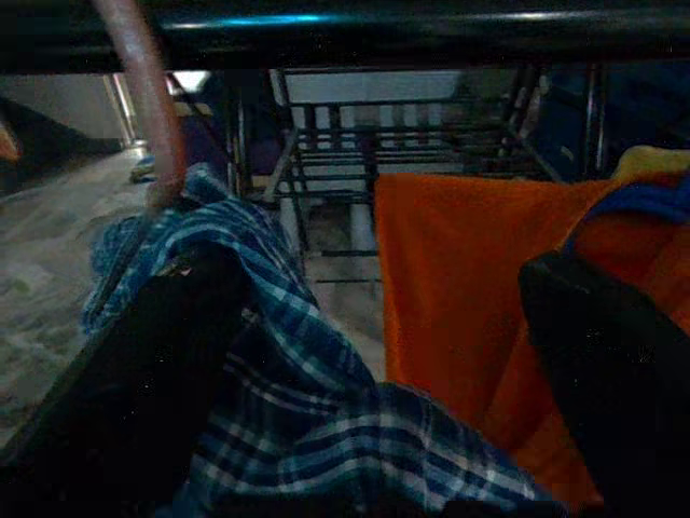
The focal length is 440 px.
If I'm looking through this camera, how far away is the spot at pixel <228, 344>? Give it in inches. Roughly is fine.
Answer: 4 in.
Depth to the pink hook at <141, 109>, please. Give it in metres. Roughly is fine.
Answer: 0.10 m.
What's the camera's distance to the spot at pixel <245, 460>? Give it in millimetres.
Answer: 100 mm.
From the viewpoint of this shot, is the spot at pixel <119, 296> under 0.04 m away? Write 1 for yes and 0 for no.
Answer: 0
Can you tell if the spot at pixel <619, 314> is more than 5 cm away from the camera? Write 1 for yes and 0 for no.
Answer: 1
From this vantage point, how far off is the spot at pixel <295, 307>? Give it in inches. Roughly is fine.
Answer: 4 in.
